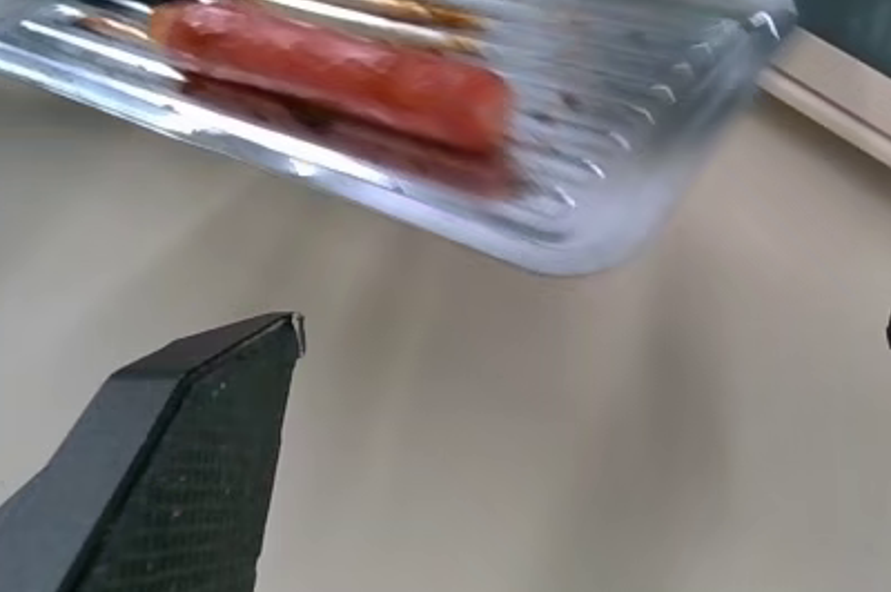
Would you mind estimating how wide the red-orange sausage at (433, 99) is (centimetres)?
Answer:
approx. 1.8 centimetres
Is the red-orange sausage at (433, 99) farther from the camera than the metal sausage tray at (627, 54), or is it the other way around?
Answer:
the metal sausage tray
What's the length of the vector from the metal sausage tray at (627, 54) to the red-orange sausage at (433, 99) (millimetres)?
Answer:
approx. 56 millimetres
